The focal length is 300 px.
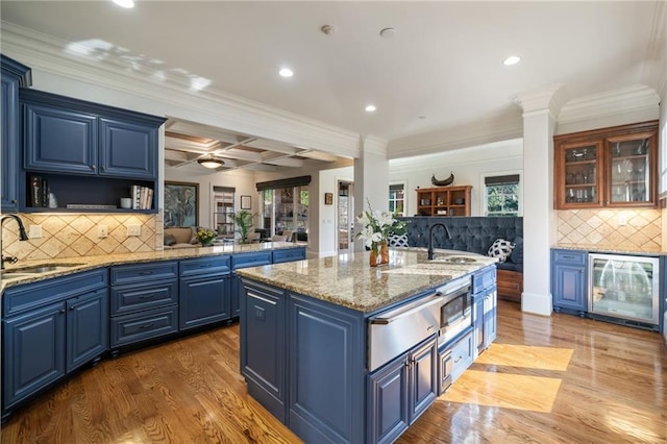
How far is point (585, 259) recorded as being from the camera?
372 cm

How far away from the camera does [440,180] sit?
8.66 meters

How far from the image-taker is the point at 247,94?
3.79 meters

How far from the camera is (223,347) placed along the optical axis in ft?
9.78

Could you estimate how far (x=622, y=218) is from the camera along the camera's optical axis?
12.7ft

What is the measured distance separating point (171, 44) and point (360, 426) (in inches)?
127

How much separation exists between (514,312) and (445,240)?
2065 millimetres

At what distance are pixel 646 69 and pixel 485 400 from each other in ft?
12.2

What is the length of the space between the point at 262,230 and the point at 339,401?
330 inches

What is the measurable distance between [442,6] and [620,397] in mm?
3049

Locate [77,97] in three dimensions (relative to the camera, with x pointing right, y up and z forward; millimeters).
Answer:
(-2410, 1173, 2871)

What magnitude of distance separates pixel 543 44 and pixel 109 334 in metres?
4.60

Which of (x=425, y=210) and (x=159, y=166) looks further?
(x=425, y=210)

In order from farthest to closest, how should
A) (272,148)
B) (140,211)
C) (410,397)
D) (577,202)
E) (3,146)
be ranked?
(272,148) → (577,202) → (140,211) → (3,146) → (410,397)

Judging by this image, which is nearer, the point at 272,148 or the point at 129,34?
the point at 129,34

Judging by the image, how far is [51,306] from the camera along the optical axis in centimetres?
213

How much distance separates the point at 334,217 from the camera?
859 centimetres

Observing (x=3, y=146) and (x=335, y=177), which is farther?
(x=335, y=177)

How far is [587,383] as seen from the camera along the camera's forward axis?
91.4 inches

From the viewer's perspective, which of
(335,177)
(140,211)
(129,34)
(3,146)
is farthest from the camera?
(335,177)

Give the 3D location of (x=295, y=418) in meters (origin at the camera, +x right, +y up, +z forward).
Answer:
(-0.22, -1.14, 1.77)

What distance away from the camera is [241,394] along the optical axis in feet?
7.18

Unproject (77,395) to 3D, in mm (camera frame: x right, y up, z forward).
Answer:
(-1823, -1236, 2172)
